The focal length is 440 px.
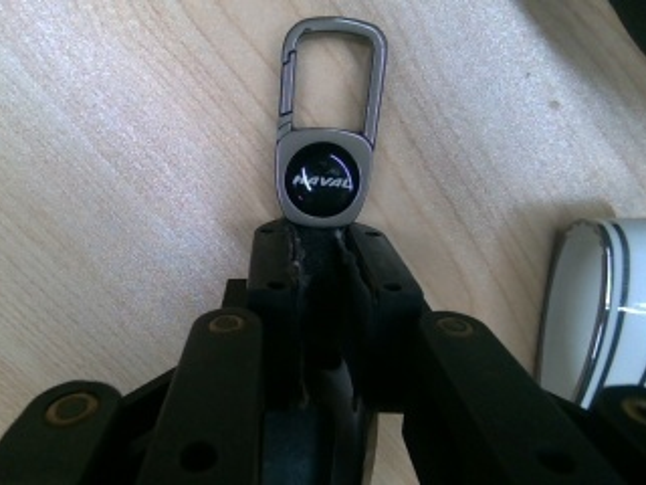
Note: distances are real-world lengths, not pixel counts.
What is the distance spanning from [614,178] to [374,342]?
0.072 metres

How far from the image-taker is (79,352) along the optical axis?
0.355 ft

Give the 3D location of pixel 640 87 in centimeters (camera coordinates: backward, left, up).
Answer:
(-10.1, -6.8, 3.3)

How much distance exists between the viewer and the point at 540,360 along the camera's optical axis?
0.382 ft

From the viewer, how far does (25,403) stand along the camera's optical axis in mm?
111

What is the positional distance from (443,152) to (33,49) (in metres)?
0.092

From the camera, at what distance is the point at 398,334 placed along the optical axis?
0.076 metres

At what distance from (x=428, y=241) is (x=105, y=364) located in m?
0.088

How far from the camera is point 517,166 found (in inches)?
4.09

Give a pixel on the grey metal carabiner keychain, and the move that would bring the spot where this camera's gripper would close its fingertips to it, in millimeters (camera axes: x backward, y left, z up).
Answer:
(328, 142), offset (34, -3, 26)

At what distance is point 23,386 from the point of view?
0.361 feet

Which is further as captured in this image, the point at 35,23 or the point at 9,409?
the point at 9,409

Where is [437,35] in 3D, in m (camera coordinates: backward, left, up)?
(-0.094, -0.024, 0.043)

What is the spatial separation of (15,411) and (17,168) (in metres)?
0.068

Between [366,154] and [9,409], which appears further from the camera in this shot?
[9,409]

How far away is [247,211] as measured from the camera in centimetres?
10.2

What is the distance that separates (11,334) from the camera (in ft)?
0.345

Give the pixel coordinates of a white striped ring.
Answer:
(610,304)
